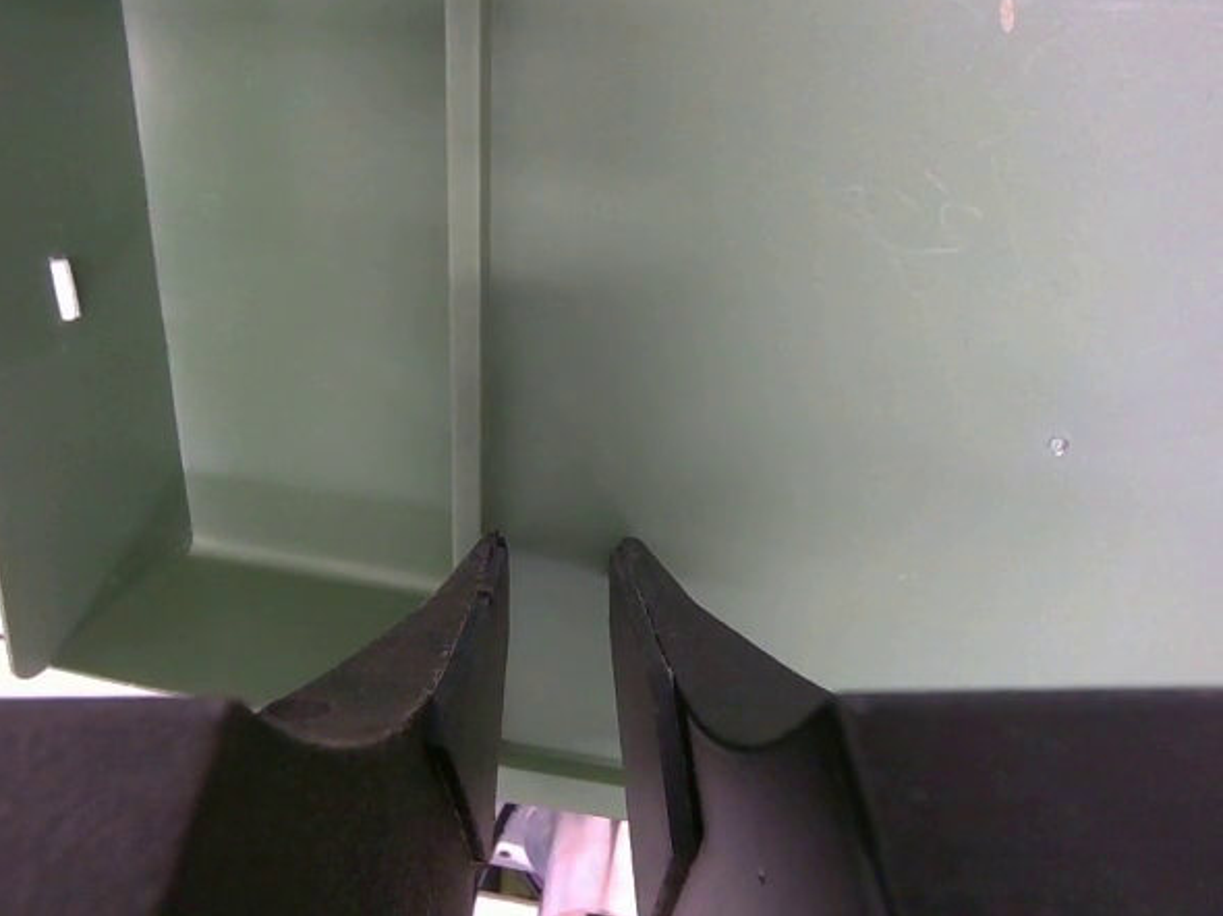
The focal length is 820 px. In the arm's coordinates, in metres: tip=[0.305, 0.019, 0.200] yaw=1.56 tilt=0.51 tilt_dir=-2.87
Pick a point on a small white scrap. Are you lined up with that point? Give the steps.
Small white scrap: at (65, 287)
Going straight down, the gripper lands at: (560, 549)
Error right in the image ≈ -0.127 m
Error up in the image ≈ 0.038 m
Image right, in the arm's axes = (cos(yaw), sin(yaw)) = (cos(1.56), sin(1.56)) = (0.011, 1.000)
Image up, in the arm's axes = (-sin(yaw), cos(yaw)) = (-1.000, 0.011)
Move = error right * image right + error up * image up = -0.127 * (0.011, 1.000) + 0.038 * (-1.000, 0.011) = (-0.039, -0.127) m
Goal = tip + move = (0.305, 0.019) + (-0.039, -0.127) = (0.266, -0.108) m
Distance to move = sqrt((-0.039)^2 + (-0.127)^2) = 0.133 m
Lined up (within 0.02 m)? 0.133 >= 0.02, so no
